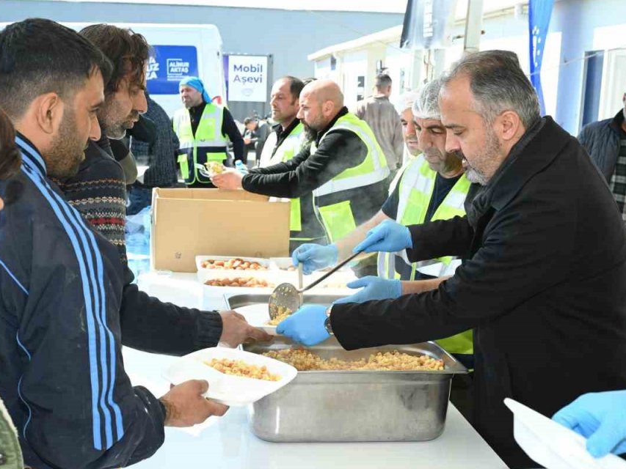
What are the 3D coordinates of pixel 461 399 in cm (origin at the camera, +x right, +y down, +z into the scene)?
(40, 44, 202)

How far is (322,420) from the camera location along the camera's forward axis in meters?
1.52

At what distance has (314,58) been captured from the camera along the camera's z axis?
20.2m

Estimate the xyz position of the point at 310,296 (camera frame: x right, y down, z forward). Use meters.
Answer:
(-0.01, 0.21, 2.56)

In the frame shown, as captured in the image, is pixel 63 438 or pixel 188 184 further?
pixel 188 184

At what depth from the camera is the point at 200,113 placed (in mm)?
6525

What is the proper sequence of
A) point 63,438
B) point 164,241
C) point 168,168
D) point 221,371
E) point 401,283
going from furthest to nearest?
point 168,168
point 164,241
point 401,283
point 221,371
point 63,438

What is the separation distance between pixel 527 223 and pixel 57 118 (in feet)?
3.06

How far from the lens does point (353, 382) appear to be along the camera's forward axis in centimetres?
150

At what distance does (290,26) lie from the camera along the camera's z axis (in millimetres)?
23442

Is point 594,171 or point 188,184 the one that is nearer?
point 594,171

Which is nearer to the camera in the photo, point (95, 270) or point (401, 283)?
point (95, 270)

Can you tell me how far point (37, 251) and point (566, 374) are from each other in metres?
1.10

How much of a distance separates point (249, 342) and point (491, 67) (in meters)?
0.86

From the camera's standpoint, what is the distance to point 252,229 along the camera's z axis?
3.23 m

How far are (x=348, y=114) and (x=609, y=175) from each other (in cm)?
154

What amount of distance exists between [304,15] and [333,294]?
2156 cm

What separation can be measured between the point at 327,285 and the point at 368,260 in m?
1.05

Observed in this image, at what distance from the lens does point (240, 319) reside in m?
1.83

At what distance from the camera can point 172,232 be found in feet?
10.3

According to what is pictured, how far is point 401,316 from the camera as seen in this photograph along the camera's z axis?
65.2 inches

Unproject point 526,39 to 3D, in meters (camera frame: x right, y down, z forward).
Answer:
(2.21, -2.02, 7.81)

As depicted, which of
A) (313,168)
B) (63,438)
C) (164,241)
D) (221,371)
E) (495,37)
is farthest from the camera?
(495,37)
